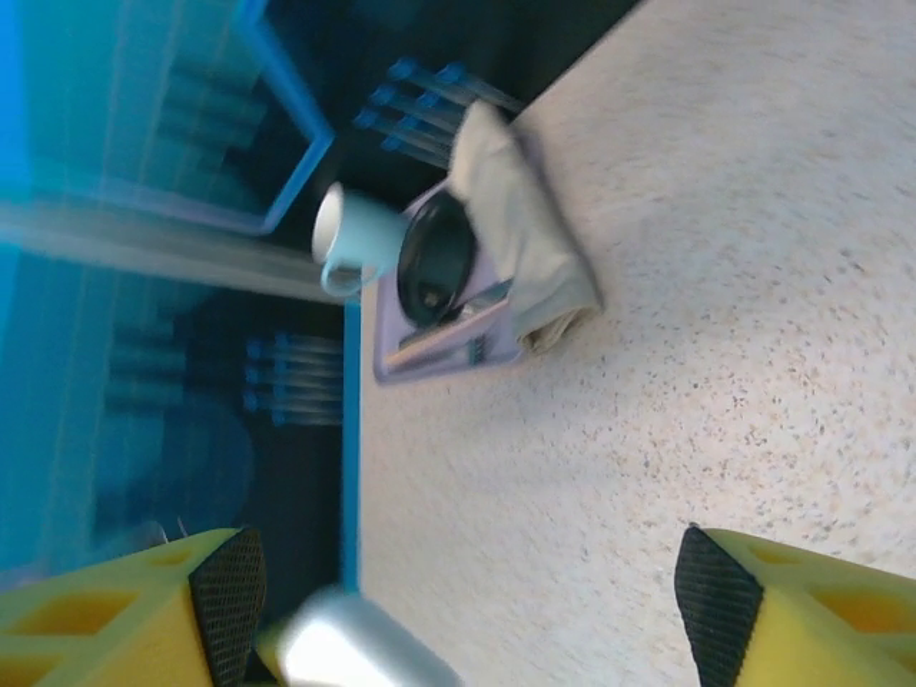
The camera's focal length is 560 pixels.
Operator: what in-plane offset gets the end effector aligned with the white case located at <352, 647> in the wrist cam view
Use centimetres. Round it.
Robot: 3 cm to the left, 8 cm down
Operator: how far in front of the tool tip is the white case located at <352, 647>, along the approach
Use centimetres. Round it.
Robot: roughly 4 cm
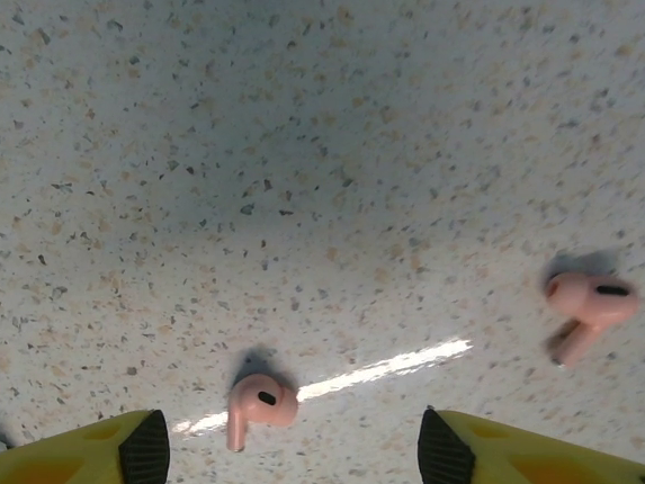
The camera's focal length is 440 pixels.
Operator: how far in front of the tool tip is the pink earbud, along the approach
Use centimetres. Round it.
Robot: roughly 4 cm
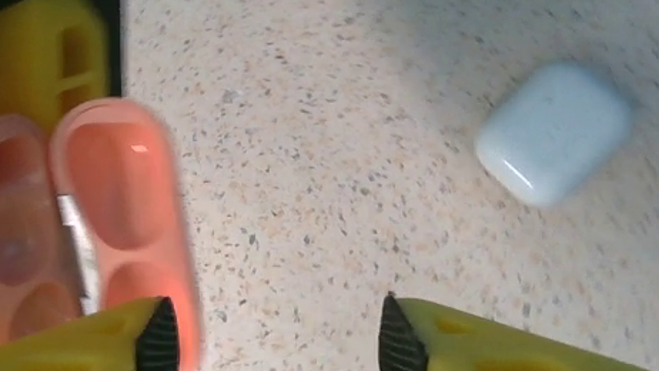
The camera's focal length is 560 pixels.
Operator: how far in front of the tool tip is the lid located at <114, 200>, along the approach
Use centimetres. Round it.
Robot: roughly 2 cm
